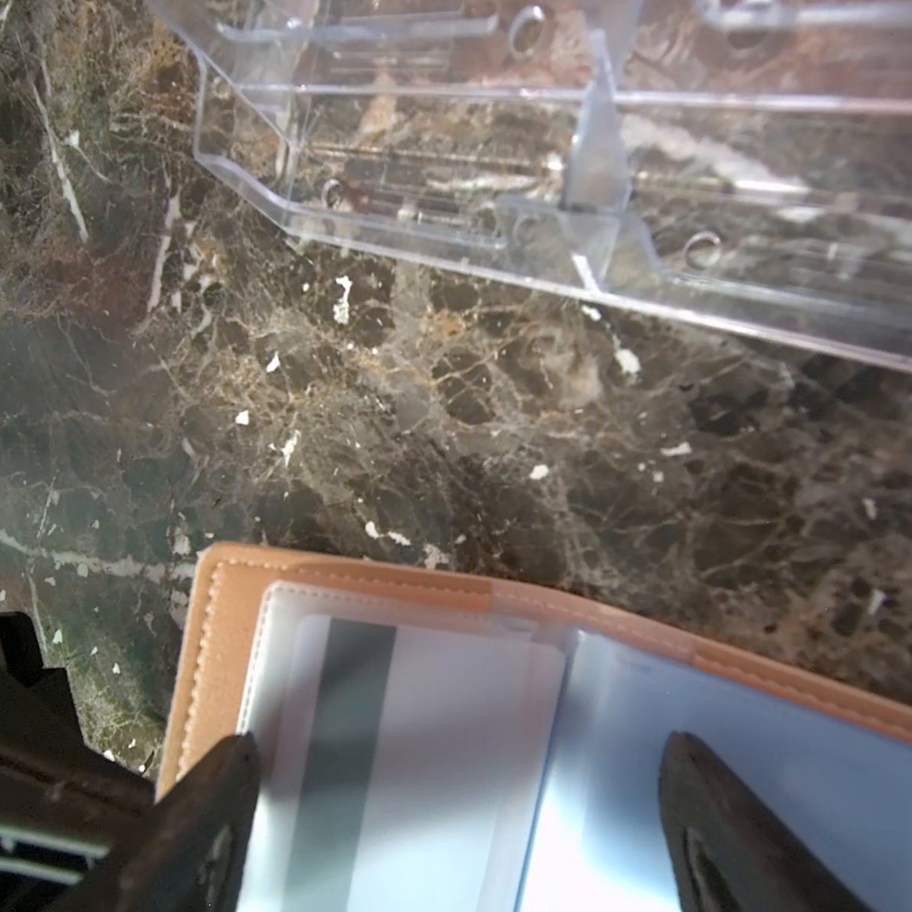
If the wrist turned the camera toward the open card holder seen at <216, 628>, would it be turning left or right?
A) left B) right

A

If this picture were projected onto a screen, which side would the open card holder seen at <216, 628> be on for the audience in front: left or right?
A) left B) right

A

